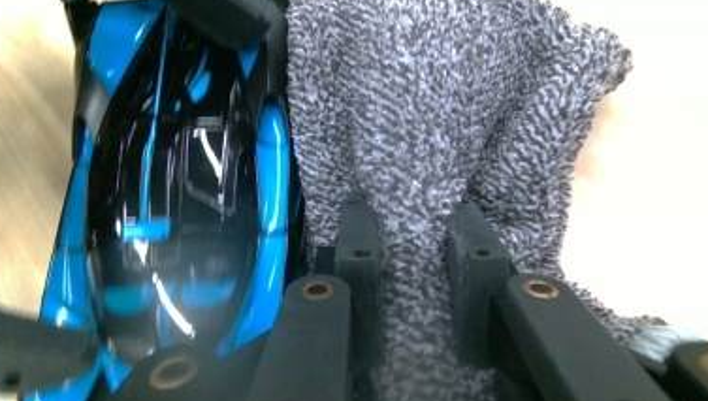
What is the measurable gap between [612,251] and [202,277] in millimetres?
113

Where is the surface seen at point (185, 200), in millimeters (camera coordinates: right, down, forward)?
(-40, 0, 100)

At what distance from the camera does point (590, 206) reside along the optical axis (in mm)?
120

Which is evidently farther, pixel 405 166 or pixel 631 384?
pixel 405 166

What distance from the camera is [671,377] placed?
0.053m

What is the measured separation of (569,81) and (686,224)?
66 millimetres

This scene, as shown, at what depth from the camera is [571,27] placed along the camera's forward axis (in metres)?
0.089

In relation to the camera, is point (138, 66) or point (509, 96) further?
point (138, 66)

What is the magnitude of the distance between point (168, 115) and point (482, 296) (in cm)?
8.7

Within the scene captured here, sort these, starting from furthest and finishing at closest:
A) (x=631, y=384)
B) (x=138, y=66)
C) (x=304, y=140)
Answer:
(x=138, y=66) → (x=304, y=140) → (x=631, y=384)

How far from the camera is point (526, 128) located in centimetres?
8.7

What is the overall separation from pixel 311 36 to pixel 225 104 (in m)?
0.032

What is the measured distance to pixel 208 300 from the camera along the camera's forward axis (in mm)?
98

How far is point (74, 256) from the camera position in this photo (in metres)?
0.107

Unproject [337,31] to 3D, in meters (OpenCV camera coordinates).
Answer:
(-0.004, -0.038, 0.092)

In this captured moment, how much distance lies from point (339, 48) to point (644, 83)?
0.347ft

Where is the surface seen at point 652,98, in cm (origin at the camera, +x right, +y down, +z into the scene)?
(9.7, -3.3, 12.8)

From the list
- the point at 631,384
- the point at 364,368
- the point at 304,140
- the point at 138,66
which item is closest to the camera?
the point at 631,384

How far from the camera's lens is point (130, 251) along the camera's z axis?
0.321 ft

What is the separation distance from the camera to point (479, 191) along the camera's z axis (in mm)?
92

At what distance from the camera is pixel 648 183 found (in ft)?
0.394

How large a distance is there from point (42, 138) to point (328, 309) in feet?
0.481

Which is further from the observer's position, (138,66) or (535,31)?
(138,66)
